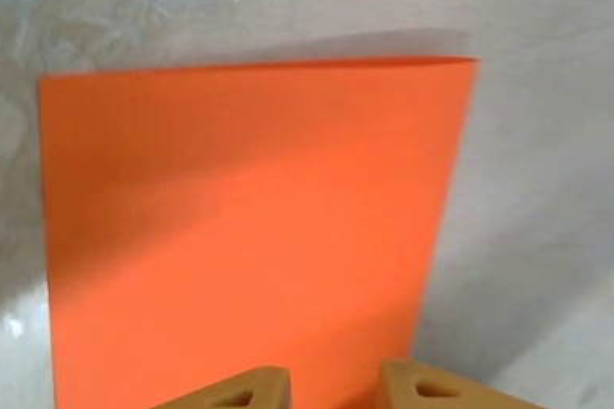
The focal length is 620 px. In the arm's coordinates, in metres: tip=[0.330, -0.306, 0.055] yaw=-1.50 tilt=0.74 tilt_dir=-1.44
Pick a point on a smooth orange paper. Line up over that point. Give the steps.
Smooth orange paper: pixel (244, 214)
Going straight down, the gripper lands at: (198, 282)
Gap right in the picture ≈ 0.011 m
Gap up in the picture ≈ 0.011 m
Picture right, in the arm's axes = (cos(yaw), sin(yaw)) = (cos(-1.50), sin(-1.50)) = (0.071, -0.997)
Picture up, in the arm's axes = (-sin(yaw), cos(yaw)) = (0.997, 0.071)
Move = gap right · picture right + gap up · picture up = 0.011 · (0.071, -0.997) + 0.011 · (0.997, 0.071) = (0.012, -0.010) m
Target = tip + move = (0.330, -0.306) + (0.012, -0.010) = (0.342, -0.316) m
Length of the move = √(0.012² + (-0.010)²) = 0.016 m
Already lined up (within 0.02 m)? 0.016 < 0.02, so yes
